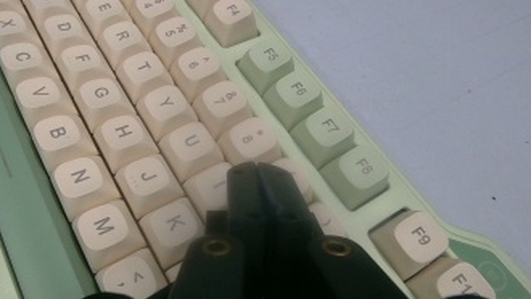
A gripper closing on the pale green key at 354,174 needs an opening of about 19 mm.
